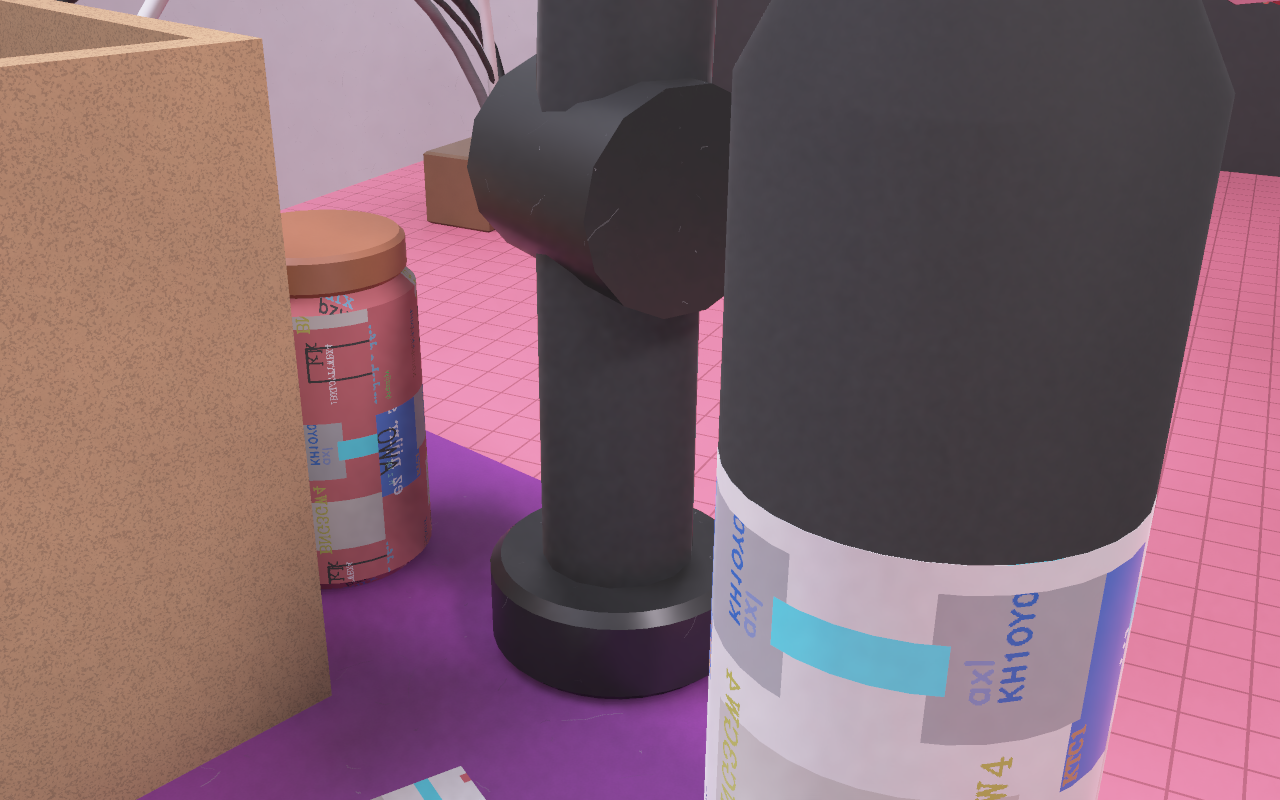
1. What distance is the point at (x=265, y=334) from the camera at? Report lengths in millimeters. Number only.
376
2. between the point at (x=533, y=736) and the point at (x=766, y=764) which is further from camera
point at (x=533, y=736)
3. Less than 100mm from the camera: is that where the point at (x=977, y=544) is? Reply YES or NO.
NO
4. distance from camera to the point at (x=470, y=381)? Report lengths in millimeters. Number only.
695
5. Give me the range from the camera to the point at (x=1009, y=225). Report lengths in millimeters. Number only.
198
